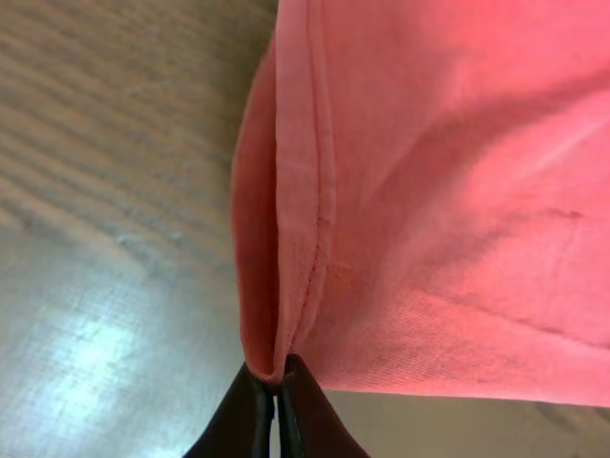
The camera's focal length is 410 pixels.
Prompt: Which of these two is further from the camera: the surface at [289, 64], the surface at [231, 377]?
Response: Probably the surface at [231, 377].

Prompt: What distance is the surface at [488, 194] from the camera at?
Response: It's 0.214 m away.

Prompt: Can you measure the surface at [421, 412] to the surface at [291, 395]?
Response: About 0.200 m apart.

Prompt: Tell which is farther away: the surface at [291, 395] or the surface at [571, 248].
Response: Farther: the surface at [571, 248]

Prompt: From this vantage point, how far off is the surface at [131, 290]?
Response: Maybe 0.196 m.

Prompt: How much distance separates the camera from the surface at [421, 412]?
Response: Approximately 0.243 m.

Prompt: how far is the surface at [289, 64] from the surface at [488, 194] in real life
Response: They're about 0.117 m apart.

